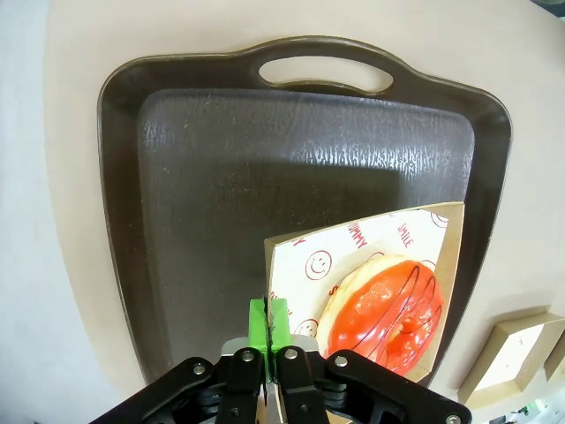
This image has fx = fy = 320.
Which one's nearer, the spot at (365,64) or the paper-lined cardboard box located at (340,250)?
A. the spot at (365,64)
B. the paper-lined cardboard box located at (340,250)
B. the paper-lined cardboard box located at (340,250)
I want to know how far the spot at (52,374) is from the camera.
A. 0.919 m
B. 0.439 m
C. 0.635 m
D. 0.303 m
D. 0.303 m
Identify the one closer to the camera: the spot at (478,295) or the spot at (453,27).
A. the spot at (453,27)
B. the spot at (478,295)
A. the spot at (453,27)
